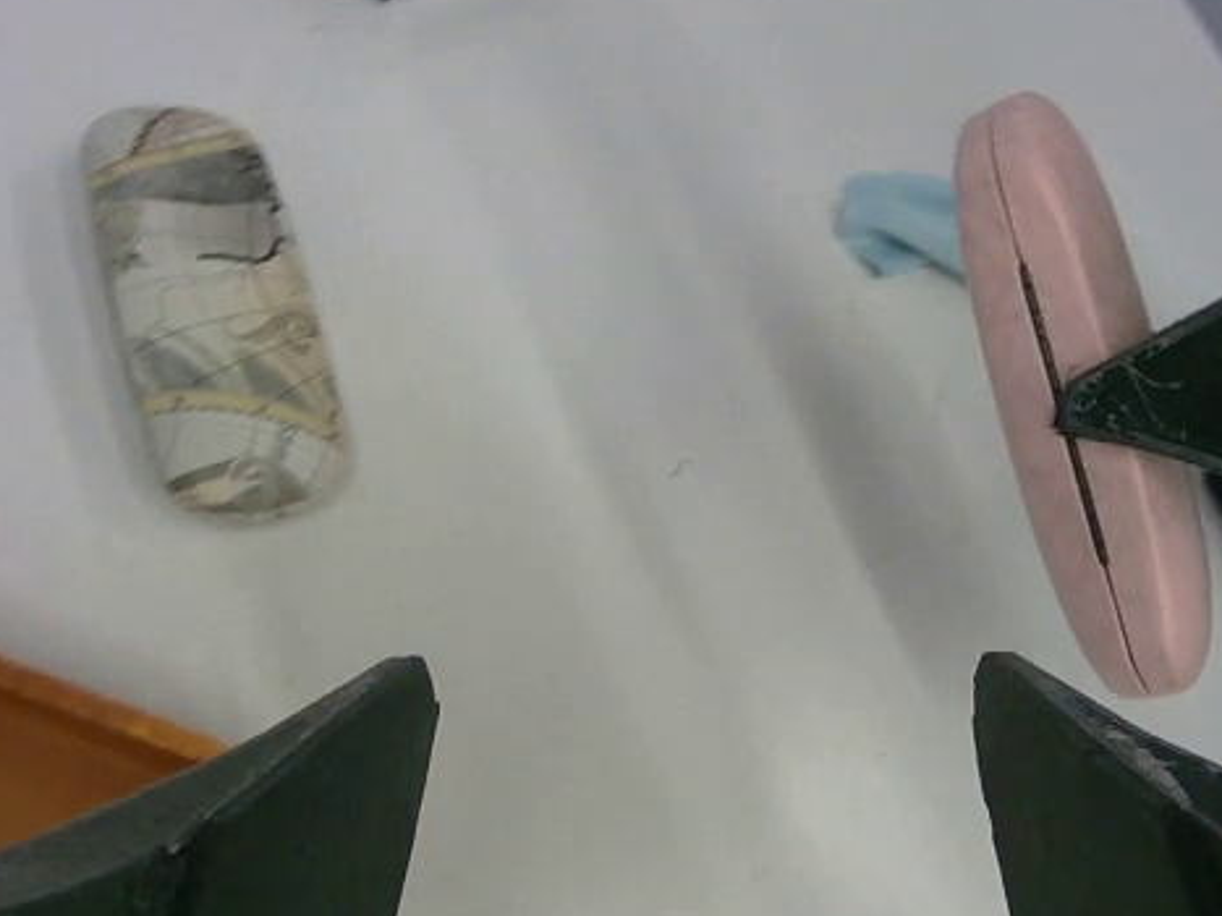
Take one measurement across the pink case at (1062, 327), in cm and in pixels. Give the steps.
Physical size ≈ 14.8 cm
Endpoints: (998, 107), (1168, 692)
Size in pixels = √((1168 − 998)² + (692 − 107)²) = 609 px
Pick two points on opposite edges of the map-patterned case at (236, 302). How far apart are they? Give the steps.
Physical size ≈ 6.1 cm
Endpoints: (120, 334), (307, 283)
Size in pixels = √((307 − 120)² + (334 − 283)²) = 194 px
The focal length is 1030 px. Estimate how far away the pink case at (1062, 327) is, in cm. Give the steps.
Distance = focal length × physical size / size in pixels = 1030 × 14.8 / 609 = 25.0 cm
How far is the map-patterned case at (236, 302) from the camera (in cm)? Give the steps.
Distance = focal length × physical size / size in pixels = 1030 × 6.1 / 194 = 32.4 cm
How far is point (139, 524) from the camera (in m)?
0.33
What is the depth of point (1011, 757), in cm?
12.8
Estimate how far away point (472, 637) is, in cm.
35.3
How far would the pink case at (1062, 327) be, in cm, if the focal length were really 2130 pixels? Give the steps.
Distance = focal length × physical size / size in pixels = 2130 × 14.8 / 609 = 51.8 cm
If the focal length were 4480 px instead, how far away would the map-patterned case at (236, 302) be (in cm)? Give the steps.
Distance = focal length × physical size / size in pixels = 4480 × 6.1 / 194 = 140.9 cm
